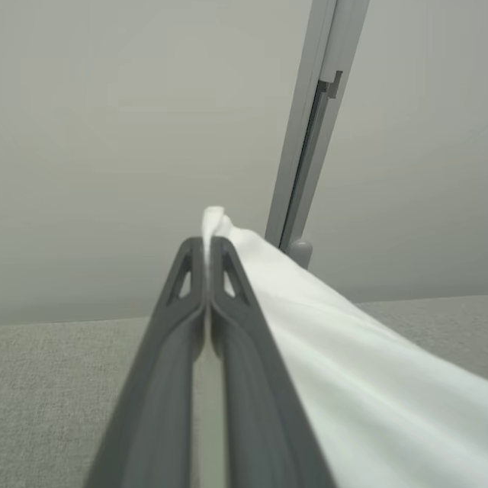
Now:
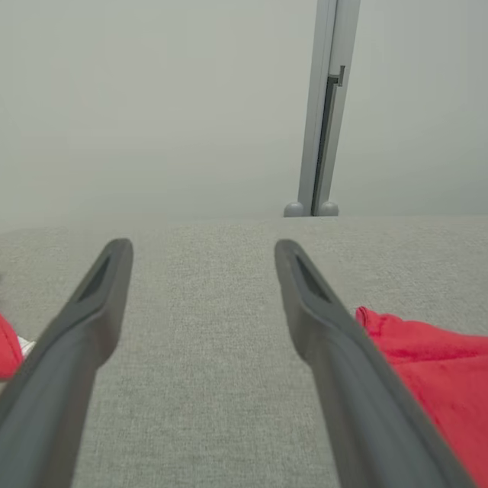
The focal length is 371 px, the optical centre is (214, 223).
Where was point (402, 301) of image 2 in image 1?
out of view
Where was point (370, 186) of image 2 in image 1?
[351, 221]
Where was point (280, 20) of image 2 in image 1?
out of view
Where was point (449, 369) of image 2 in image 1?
out of view
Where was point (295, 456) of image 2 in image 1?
out of view
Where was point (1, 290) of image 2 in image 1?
out of view
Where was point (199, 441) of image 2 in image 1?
out of view
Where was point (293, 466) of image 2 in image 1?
out of view
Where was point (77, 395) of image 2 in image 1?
on the gripper
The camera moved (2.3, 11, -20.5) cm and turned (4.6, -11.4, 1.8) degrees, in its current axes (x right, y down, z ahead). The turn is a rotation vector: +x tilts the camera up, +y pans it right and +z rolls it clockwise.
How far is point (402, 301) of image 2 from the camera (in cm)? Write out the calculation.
Same point in image 1: out of view, so can't triangulate
Depth ≈ 30.7 cm
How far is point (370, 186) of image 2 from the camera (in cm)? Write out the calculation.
Same point in image 1: (351, 221)
Lens distortion: small
With the camera's turn undone = (351, 221) rotated by (-4.6, 11.4, -1.8) degrees = (444, 246)
Parallax in x = 444 − 370 = 74 px
Pixels from centre = 444 − 214 = 230 px
Depth = (focal length × move right − pixels from centre × move ahead) / parallax = (371 × 2.3 − 230 × (-20.5)) / 74 = (853.3 − (-4715)) / 74 = 5568.3 / 74 = 75.2 cm
